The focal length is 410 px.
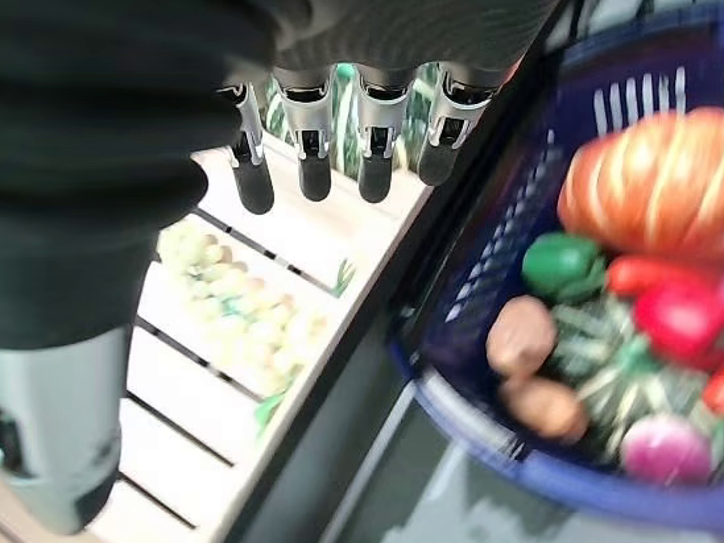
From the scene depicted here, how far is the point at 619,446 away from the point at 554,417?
0.225 ft

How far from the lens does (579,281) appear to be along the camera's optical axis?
0.517 m

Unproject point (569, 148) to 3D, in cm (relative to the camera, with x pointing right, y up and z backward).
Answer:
(25.9, 15.4, -55.4)

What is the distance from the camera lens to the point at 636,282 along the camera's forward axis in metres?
0.483

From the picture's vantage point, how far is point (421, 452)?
29.65 inches

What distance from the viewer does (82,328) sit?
0.209ft

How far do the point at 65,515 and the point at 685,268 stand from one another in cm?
56.4

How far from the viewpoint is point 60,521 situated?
3.52 inches

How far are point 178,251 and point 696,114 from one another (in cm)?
61.8

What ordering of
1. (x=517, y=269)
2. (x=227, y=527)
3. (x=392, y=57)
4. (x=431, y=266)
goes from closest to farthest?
(x=392, y=57), (x=227, y=527), (x=431, y=266), (x=517, y=269)

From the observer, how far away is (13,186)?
0.160ft

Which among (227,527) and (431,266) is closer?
(227,527)

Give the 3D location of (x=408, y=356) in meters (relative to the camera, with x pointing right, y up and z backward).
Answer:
(0.043, -0.080, -0.391)

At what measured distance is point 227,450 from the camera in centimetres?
46.2

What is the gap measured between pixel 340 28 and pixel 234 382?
46.4 centimetres

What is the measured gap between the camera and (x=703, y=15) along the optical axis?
45.4 centimetres

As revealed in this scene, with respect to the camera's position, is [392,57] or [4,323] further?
[392,57]

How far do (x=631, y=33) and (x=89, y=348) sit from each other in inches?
23.66

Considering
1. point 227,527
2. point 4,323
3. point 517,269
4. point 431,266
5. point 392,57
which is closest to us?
point 4,323

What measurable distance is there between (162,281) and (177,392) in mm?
135

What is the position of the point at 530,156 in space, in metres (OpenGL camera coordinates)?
(0.193, 0.131, -0.504)

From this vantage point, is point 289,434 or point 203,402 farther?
point 203,402

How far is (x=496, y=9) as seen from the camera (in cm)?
7.7
